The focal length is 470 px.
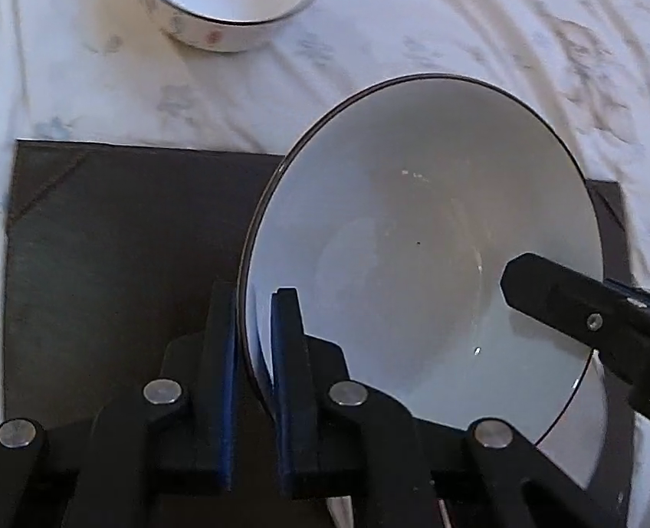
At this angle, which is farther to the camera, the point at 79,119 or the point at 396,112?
the point at 79,119

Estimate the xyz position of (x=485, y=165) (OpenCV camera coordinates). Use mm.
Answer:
(49, -28, 133)

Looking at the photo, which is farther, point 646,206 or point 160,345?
point 646,206

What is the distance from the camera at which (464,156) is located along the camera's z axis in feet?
0.44

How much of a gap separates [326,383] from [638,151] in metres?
0.47

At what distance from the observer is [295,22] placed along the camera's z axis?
0.944ft

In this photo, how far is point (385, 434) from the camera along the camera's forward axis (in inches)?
2.87

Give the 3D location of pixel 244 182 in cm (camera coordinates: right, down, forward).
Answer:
(-4.5, -4.6, 26.1)

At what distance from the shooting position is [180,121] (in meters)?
0.25

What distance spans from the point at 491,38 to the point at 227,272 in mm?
294

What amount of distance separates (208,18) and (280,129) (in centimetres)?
8.2

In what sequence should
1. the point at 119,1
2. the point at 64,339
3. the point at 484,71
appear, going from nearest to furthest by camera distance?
the point at 64,339 → the point at 119,1 → the point at 484,71

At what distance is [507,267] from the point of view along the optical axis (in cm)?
14.5

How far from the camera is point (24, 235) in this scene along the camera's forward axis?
0.699 ft

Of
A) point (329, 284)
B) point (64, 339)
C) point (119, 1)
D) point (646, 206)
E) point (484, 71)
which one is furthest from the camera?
point (646, 206)

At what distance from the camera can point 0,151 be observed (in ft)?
0.69

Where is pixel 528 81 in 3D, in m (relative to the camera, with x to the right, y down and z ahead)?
(0.182, -0.148, 0.361)

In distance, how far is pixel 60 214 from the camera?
8.71 inches

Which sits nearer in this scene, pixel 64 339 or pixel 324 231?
pixel 324 231

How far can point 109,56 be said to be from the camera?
0.779 feet

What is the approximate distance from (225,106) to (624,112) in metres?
0.40

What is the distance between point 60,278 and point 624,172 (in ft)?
1.55
